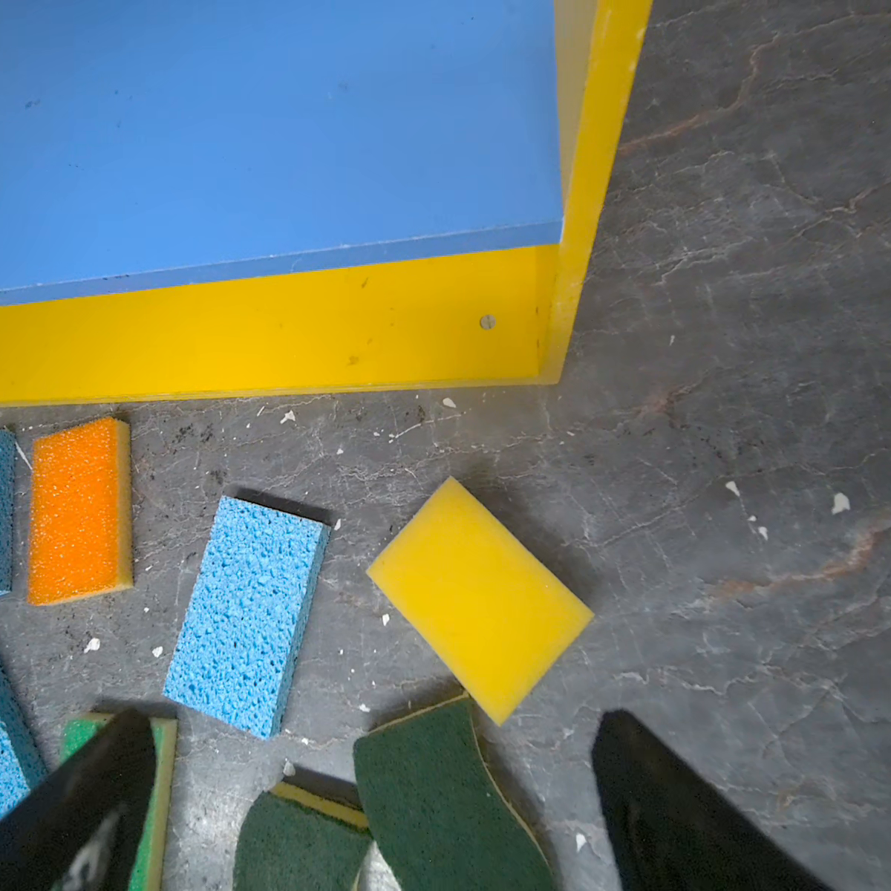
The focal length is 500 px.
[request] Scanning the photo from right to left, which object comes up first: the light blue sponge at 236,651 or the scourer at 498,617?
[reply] the scourer
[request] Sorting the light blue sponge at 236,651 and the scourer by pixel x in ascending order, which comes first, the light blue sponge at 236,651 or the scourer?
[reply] the light blue sponge
